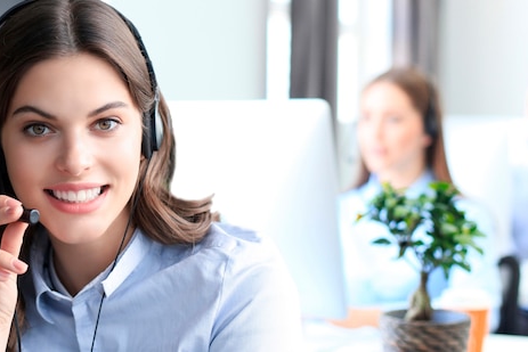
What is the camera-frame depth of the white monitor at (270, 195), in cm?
141.0
